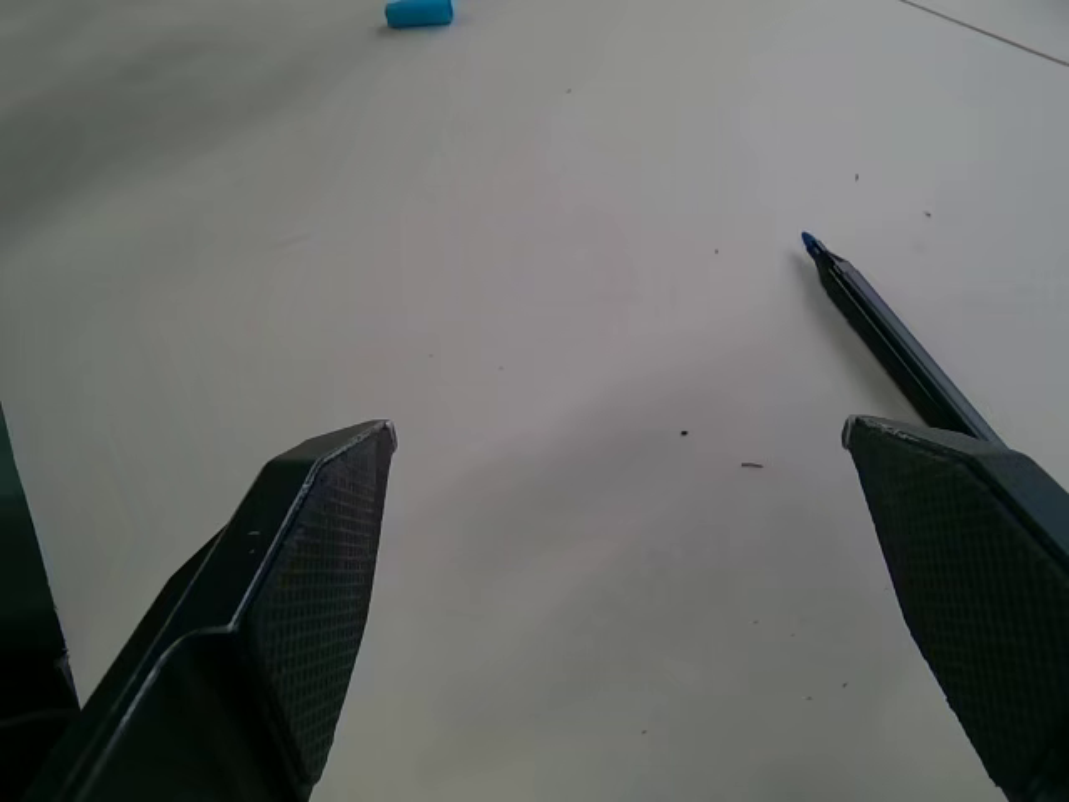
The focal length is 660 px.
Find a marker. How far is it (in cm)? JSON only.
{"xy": [896, 348], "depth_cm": 18.2}
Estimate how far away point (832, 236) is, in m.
0.212
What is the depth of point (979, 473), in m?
0.072
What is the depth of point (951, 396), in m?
0.171
